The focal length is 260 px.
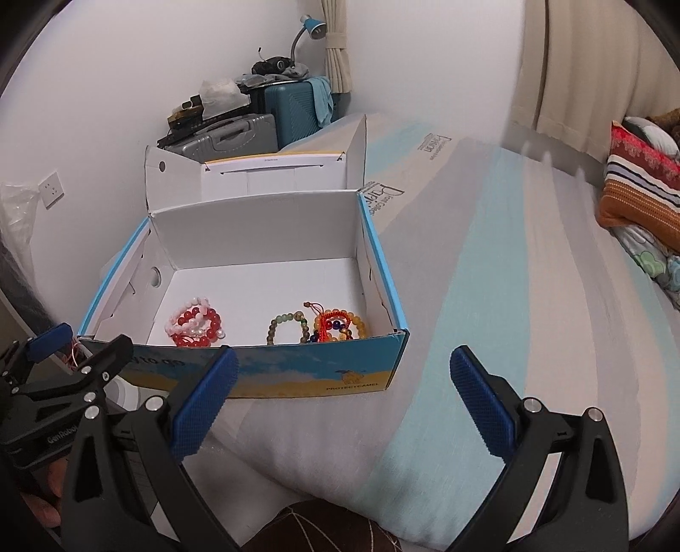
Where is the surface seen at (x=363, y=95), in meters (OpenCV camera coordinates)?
(0.085, -0.943, 1.127)

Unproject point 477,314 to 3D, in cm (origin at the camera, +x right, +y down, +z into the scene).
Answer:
(18.7, 5.5, 33.9)

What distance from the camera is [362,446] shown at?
224 millimetres

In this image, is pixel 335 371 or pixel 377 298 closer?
pixel 335 371

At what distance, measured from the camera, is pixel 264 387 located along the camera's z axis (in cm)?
23.2

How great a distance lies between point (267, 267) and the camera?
1.324 ft

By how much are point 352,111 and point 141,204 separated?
1.133 m

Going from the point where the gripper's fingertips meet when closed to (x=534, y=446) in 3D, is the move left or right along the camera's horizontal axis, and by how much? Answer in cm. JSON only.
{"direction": "right", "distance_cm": 4.9}

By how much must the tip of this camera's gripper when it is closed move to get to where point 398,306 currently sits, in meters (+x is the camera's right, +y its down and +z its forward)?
(0.039, -0.013, 0.075)

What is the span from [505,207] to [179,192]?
2.553 ft

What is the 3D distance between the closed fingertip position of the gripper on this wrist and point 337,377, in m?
0.113

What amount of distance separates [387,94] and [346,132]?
1.345ft

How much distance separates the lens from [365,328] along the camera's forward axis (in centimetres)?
32.2

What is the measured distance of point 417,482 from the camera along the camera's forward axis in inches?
7.65

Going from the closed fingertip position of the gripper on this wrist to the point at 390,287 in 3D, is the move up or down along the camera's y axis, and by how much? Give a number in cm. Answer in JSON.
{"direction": "up", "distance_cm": 2.8}

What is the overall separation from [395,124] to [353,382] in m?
1.150

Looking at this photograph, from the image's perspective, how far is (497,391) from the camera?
73 millimetres

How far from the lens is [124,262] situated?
0.254 m

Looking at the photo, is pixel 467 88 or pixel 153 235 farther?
pixel 467 88

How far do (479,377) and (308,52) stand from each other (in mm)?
1505

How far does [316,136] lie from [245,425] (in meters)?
0.979

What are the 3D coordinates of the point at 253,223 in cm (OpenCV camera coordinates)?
(-13.6, -7.8, 36.1)

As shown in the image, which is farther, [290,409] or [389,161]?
[389,161]

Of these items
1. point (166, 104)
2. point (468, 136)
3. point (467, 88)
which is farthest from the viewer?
point (468, 136)

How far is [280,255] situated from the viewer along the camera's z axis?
0.405 meters

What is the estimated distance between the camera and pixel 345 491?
0.195m

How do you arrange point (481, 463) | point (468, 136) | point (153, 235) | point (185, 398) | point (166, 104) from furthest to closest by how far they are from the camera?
point (468, 136) > point (166, 104) > point (153, 235) > point (481, 463) > point (185, 398)
